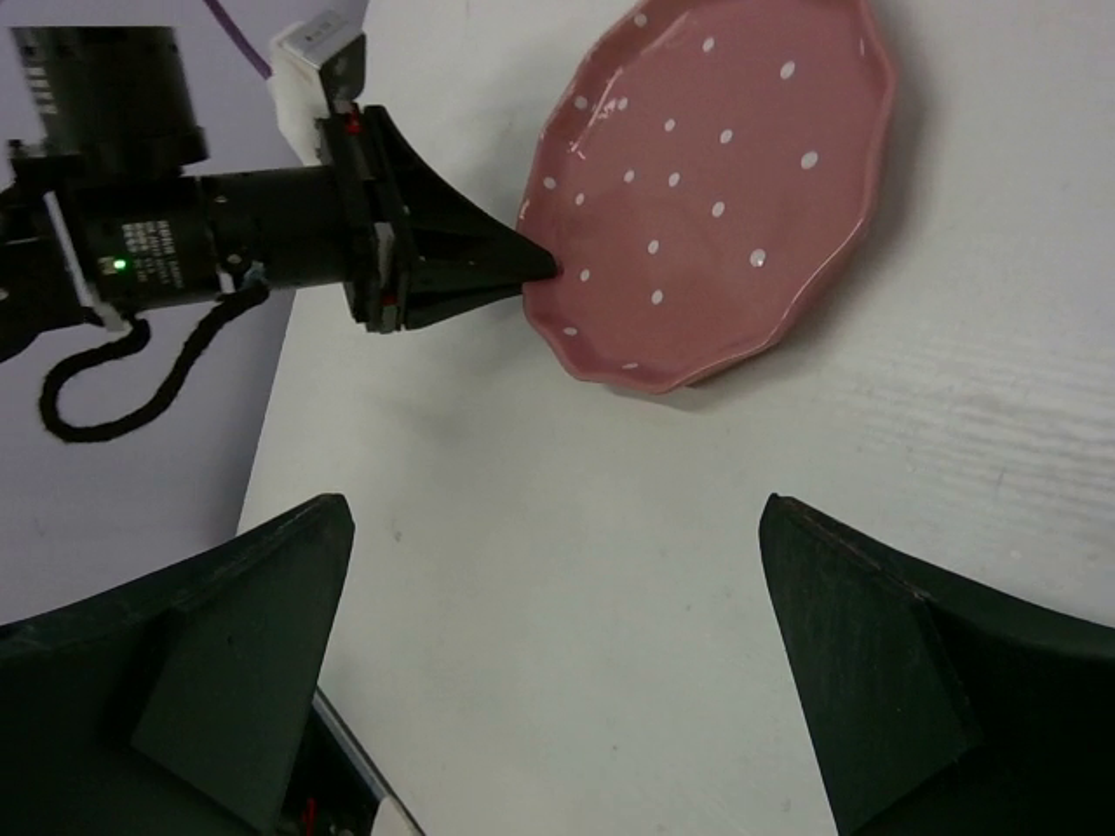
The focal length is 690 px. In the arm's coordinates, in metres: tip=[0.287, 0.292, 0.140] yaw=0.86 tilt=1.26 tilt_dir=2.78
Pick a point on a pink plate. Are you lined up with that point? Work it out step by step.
Pink plate: at (702, 190)
Going straight down, the gripper lands at: (838, 542)
Error right in the picture: about -0.038 m
Error up in the picture: about 0.150 m
Picture right, in the arm's axes = (cos(yaw), sin(yaw)) = (cos(0.86), sin(0.86)) = (0.652, 0.758)
Picture up, in the arm's axes = (-sin(yaw), cos(yaw)) = (-0.758, 0.652)
Move = error right * picture right + error up * picture up = -0.038 * (0.652, 0.758) + 0.150 * (-0.758, 0.652) = (-0.138, 0.069) m
New position = tip + move = (0.287, 0.292) + (-0.138, 0.069) = (0.149, 0.361) m
Distance to move = sqrt((-0.138)^2 + 0.069^2) = 0.154 m
Lined up (within 0.02 m)? 0.154 >= 0.02, so no
